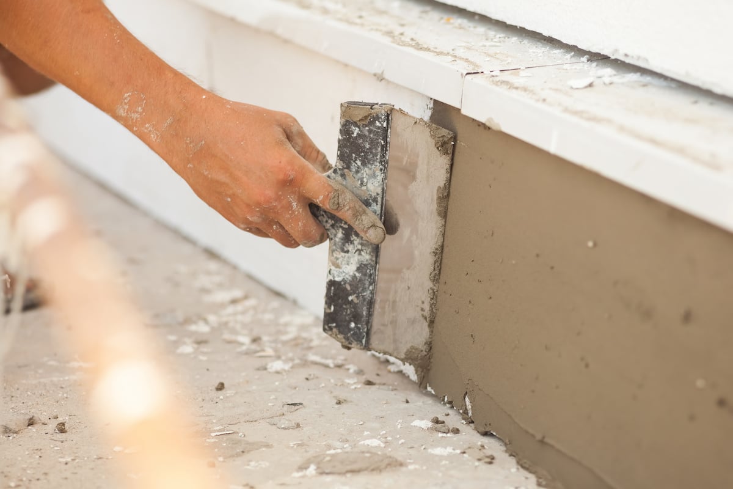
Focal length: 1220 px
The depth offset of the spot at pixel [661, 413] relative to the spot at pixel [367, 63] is -20.1 cm.
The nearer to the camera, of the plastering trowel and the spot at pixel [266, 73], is the plastering trowel.
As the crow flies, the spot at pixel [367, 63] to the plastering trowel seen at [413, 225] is 14.7 cm.
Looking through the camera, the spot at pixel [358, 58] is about 102.6 cm away.
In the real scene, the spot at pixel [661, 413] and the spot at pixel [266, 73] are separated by 54.1 cm, point to point.
